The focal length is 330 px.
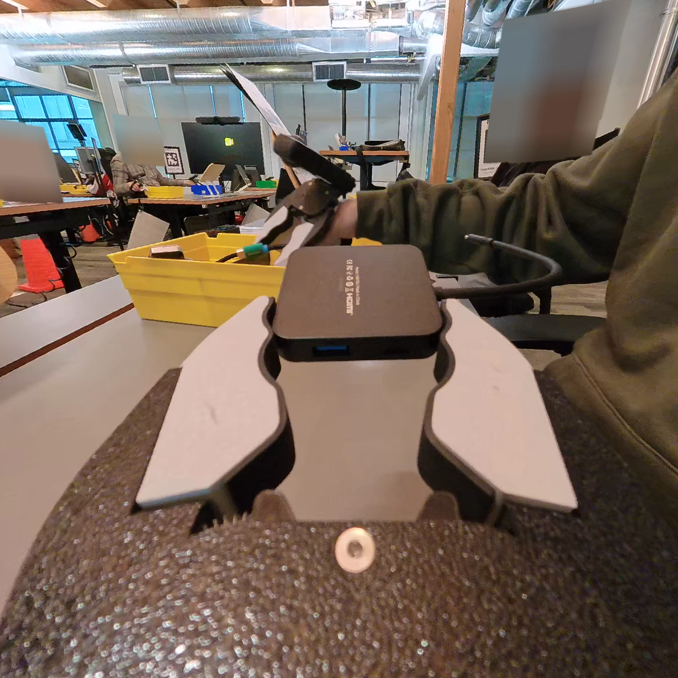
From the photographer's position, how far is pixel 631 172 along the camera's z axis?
315 millimetres

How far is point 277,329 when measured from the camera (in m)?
0.114

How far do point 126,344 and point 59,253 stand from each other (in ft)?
7.329

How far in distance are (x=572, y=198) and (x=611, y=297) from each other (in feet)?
0.485

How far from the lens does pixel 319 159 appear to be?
1.344 feet

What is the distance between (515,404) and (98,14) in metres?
7.195

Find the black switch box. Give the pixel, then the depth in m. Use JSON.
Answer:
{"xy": [350, 274], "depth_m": 0.132}

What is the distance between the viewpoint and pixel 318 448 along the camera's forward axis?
0.908 ft

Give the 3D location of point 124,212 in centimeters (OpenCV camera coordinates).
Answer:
(-227.8, -136.3, 360.0)

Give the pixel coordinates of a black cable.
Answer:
(551, 271)

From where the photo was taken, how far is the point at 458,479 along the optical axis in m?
0.067

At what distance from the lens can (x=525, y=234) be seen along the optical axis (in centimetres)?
41.8

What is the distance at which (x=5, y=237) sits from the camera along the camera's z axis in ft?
5.184

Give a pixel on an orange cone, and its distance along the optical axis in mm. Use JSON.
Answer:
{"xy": [39, 266], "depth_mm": 2799}

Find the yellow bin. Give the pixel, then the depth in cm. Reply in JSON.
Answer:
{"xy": [188, 287], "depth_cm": 46.7}

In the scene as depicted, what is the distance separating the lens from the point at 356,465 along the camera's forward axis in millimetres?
259

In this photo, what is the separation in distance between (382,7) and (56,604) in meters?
6.038

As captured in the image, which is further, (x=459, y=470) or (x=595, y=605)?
(x=459, y=470)

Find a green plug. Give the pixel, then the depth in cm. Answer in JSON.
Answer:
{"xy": [255, 250], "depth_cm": 48.8}

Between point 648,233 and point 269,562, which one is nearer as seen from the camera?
point 269,562

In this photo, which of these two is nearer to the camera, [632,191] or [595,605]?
[595,605]

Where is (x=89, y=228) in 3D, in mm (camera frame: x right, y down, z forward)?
(-3540, -1584, 4834)
